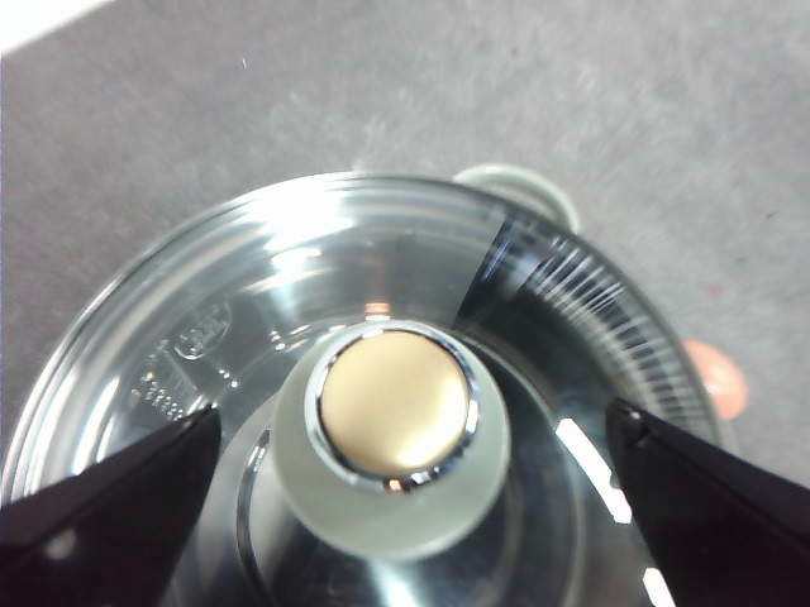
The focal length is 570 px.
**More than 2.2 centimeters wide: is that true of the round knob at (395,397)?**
yes

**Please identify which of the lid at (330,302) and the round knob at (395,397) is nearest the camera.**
the round knob

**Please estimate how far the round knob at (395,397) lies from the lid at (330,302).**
13.1 centimeters

